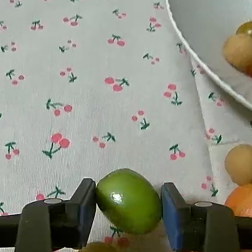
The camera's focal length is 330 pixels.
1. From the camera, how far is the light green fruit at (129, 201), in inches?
The camera is 5.5 inches from the light green fruit at (129, 201).
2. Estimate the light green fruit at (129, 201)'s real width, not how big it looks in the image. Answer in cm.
Best guess: 3.4 centimetres.
